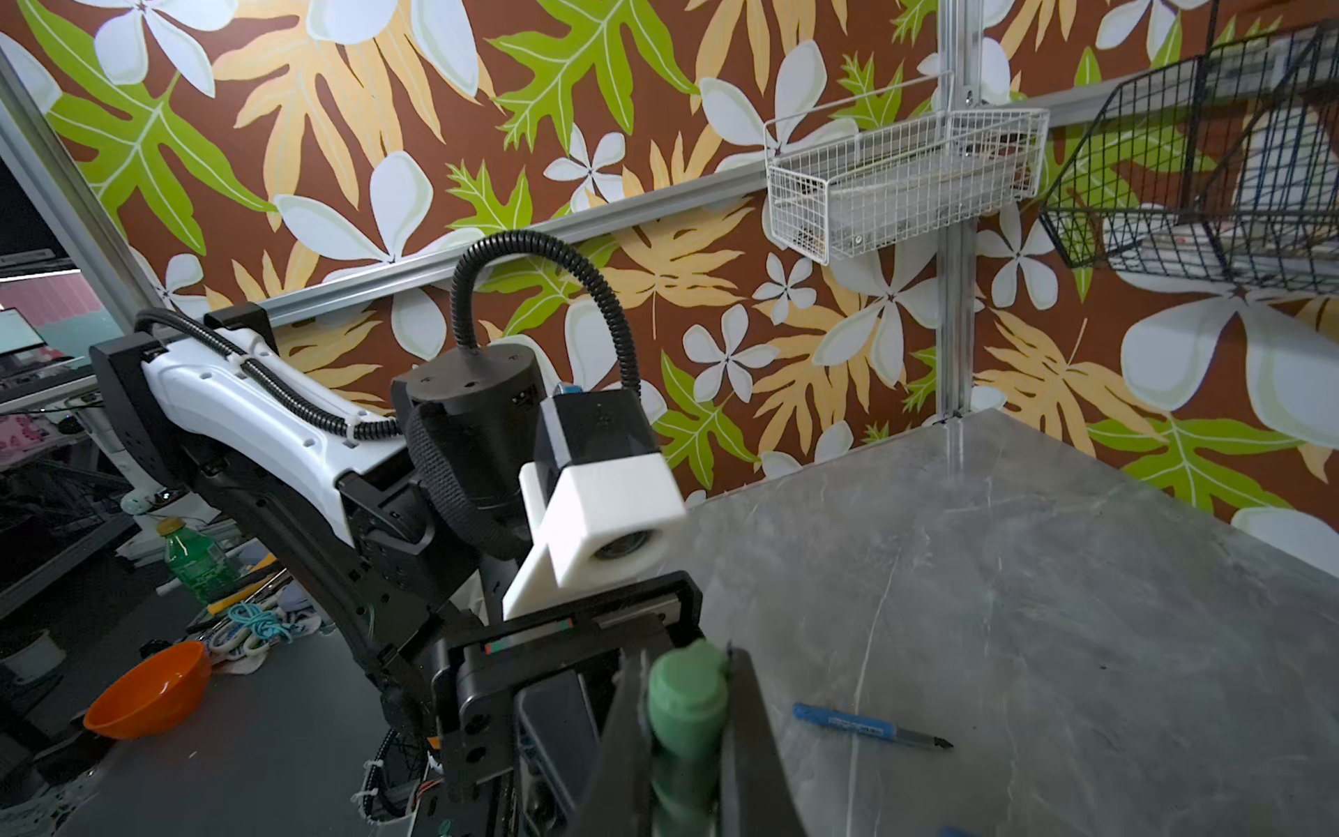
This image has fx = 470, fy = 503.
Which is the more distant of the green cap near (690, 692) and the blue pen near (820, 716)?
The blue pen.
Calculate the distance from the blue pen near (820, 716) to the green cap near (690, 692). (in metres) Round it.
0.41m.
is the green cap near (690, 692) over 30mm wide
No.
